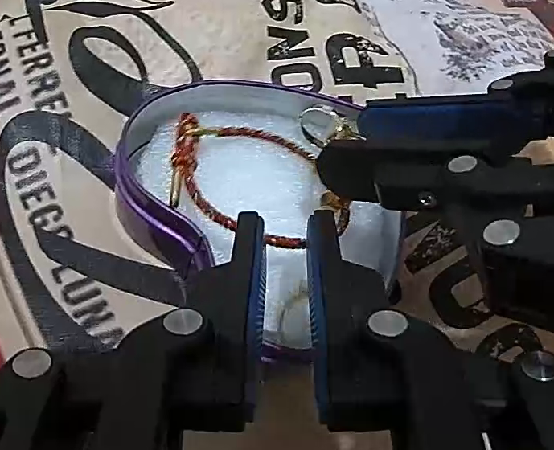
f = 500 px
Q: the depth at the spot at (400, 216)? Tell me briefly.
A: Close to 6.5 inches.
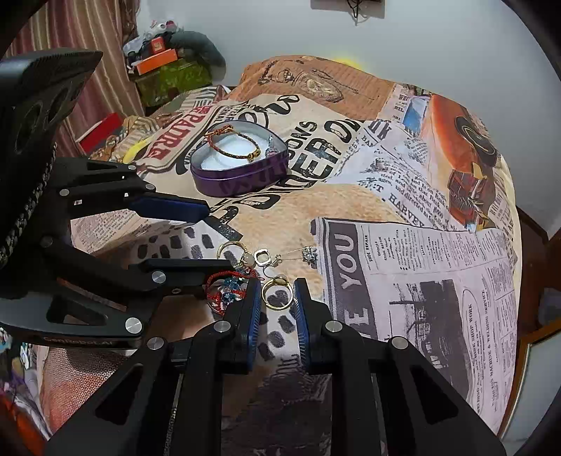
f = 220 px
Q: the depth at the spot at (132, 207)? Tell me briefly.
A: Close to 4.7 inches.
